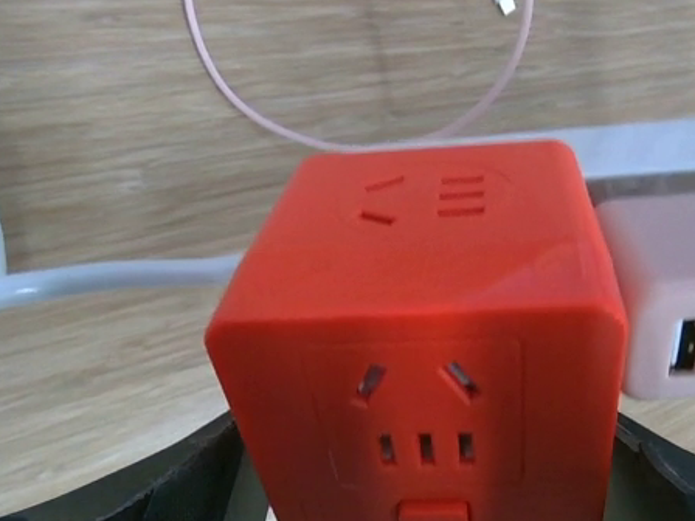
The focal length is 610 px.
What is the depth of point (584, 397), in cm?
8.6
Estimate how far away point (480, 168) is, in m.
0.108
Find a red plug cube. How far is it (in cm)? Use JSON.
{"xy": [416, 337], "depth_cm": 8.0}
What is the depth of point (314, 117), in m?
0.246
